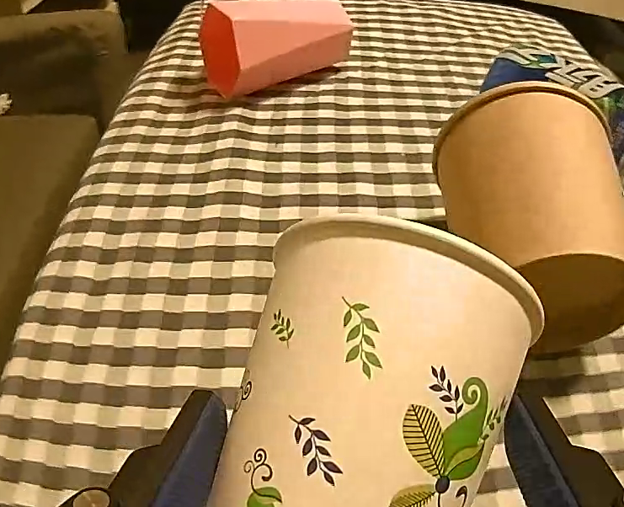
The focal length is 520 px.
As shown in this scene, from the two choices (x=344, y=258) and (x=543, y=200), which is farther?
(x=543, y=200)

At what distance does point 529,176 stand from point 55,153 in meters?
0.676

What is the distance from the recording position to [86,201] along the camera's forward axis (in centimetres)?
26.9

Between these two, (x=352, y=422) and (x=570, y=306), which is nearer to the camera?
(x=352, y=422)

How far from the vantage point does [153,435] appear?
0.597ft

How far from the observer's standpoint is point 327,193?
274 millimetres

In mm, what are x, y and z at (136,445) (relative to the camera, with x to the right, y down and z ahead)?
(-68, 71, 179)

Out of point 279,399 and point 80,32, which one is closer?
point 279,399

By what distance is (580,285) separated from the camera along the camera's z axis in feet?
0.540

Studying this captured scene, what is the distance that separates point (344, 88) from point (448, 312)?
28.9 centimetres

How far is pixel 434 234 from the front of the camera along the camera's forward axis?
0.094 meters

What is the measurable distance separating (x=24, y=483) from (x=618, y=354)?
10.15 inches

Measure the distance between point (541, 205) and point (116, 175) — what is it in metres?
0.227

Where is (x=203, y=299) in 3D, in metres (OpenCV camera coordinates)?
(-0.048, 0.020, 0.226)

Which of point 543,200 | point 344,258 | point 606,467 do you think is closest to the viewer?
point 606,467

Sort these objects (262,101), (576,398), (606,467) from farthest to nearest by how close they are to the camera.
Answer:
(262,101), (576,398), (606,467)

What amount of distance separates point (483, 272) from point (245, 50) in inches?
10.11

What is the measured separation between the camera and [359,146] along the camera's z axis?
0.303 meters

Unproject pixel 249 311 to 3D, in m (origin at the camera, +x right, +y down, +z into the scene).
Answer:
(-0.027, 0.025, 0.222)

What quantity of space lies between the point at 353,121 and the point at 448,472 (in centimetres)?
26.6

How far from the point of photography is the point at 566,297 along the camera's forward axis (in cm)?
17.1

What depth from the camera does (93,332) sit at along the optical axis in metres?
0.214

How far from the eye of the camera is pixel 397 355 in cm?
8.9
